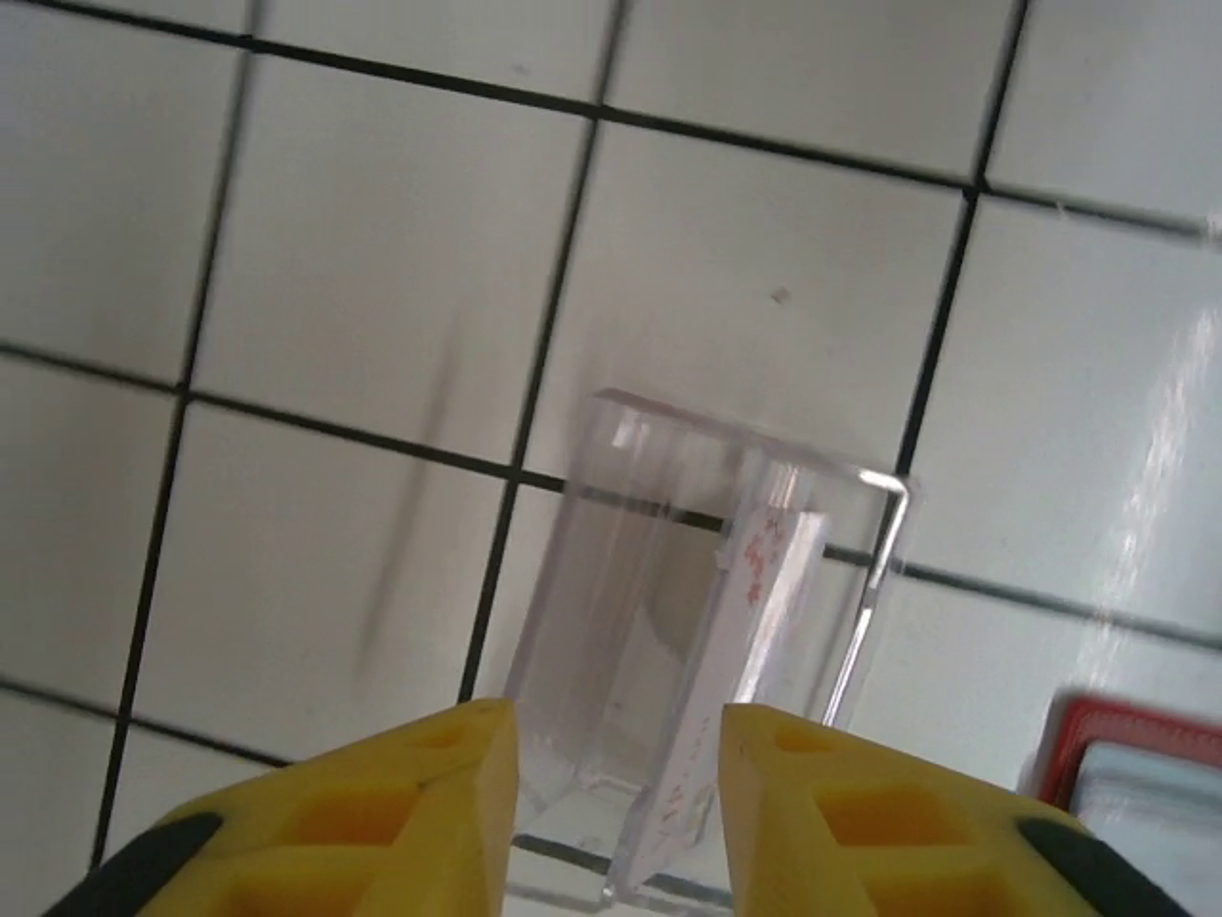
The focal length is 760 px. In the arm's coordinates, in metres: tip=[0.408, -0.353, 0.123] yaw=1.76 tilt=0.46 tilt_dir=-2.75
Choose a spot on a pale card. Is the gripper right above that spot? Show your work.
Pale card: pixel (747, 652)
Spot straight below the gripper: (654, 583)
Gap right in the image ≈ 0.022 m
Gap up in the image ≈ -0.010 m
Image right, in the arm's axes = (cos(yaw), sin(yaw)) = (cos(1.76), sin(1.76)) = (-0.188, 0.982)
Image up, in the arm's axes = (-sin(yaw), cos(yaw)) = (-0.982, -0.188)
Move = gap right × image right + gap up × image up = 0.022 × (-0.188, 0.982) + (-0.010) × (-0.982, -0.188) = (0.006, 0.023) m
Target = tip + move = (0.408, -0.353) + (0.006, 0.023) = (0.414, -0.330) m
Length of the move = √(0.006² + 0.023²) = 0.024 m
Lined up (within 0.02 m)? 0.024 ≥ 0.02, so no
